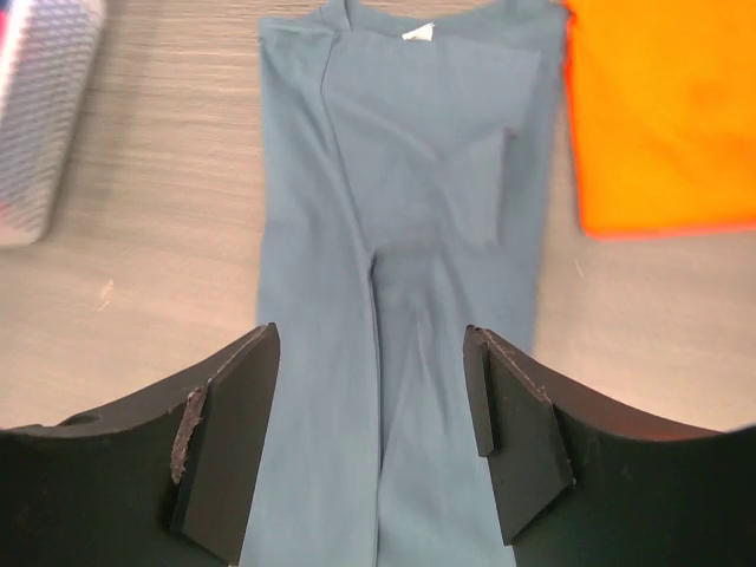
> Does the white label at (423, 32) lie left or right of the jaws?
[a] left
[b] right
[b]
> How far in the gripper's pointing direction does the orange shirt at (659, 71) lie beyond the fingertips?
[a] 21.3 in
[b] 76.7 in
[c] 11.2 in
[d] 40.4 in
[c]
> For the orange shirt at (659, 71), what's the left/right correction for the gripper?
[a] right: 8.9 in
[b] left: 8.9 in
[a]
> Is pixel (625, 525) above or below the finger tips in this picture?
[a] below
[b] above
[a]
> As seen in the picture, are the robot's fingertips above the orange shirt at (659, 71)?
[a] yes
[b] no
[b]
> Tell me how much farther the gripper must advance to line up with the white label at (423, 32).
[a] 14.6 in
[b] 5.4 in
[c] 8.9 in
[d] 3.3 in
[a]
